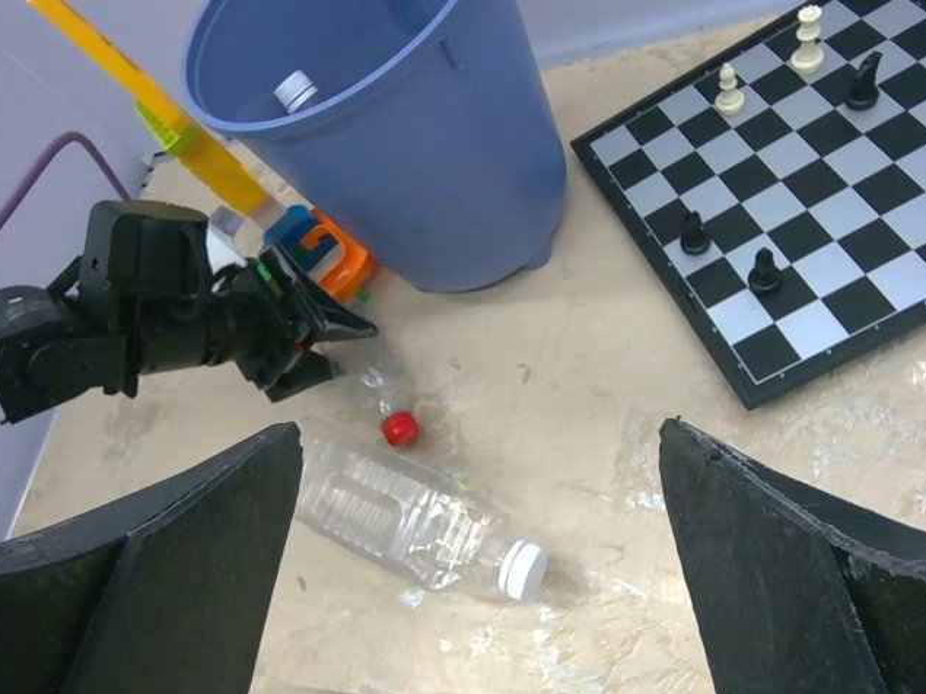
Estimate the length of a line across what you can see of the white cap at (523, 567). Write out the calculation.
Actual size ≈ 4.0 cm
Edges: (511, 598), (534, 543)
Size in pixels = √((534 - 511)² + (598 - 543)²) = 60 px
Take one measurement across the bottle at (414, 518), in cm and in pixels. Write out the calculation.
Actual size ≈ 8.1 cm
Edges: (389, 570), (438, 472)
Size in pixels = √((438 - 389)² + (570 - 472)²) = 110 px
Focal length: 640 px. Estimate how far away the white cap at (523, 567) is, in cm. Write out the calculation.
Distance = focal length · actual size / size in pixels = 640 · 4.0 / 60 = 42.7 cm
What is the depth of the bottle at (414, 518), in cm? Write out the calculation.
Distance = focal length · actual size / size in pixels = 640 · 8.1 / 110 = 47.1 cm
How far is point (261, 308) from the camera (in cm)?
50.5
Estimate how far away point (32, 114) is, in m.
0.845
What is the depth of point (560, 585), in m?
0.472
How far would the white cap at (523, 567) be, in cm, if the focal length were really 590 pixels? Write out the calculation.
Distance = focal length · actual size / size in pixels = 590 · 4.0 / 60 = 39.3 cm
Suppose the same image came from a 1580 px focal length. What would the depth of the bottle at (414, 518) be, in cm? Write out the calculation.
Distance = focal length · actual size / size in pixels = 1580 · 8.1 / 110 = 116.3 cm
